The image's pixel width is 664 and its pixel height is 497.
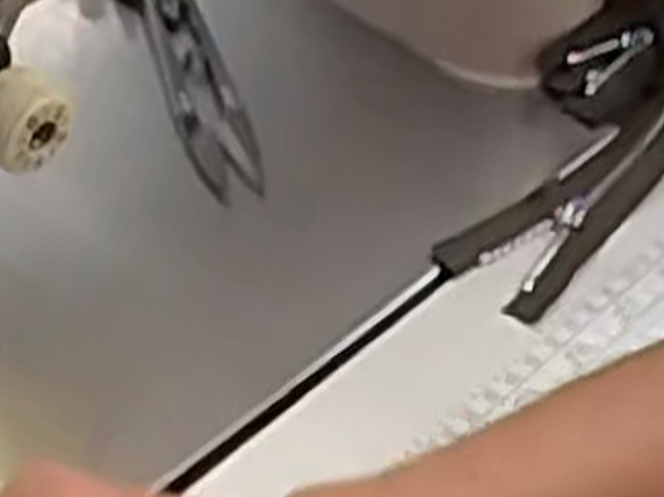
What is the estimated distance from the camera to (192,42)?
0.533 m

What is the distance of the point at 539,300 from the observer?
47.8 centimetres

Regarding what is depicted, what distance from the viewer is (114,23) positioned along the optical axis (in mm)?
540

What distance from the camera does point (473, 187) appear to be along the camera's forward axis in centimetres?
54.7

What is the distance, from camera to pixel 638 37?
560 millimetres

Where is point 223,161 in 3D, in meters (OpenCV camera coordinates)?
(-0.034, -0.027, 0.493)

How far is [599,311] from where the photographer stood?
479 millimetres

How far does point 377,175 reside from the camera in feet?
1.784

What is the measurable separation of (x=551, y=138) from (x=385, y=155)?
5.6 cm

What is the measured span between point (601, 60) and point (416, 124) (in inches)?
2.69

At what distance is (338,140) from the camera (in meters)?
0.534

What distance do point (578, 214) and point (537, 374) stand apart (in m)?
0.072

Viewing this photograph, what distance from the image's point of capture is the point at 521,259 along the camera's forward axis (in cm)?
48.7

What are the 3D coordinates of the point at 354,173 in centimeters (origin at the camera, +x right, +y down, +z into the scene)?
(0.7, -2.6, 54.1)

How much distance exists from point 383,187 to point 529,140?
5.1 cm

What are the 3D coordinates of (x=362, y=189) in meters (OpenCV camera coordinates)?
(0.010, -0.020, 0.544)
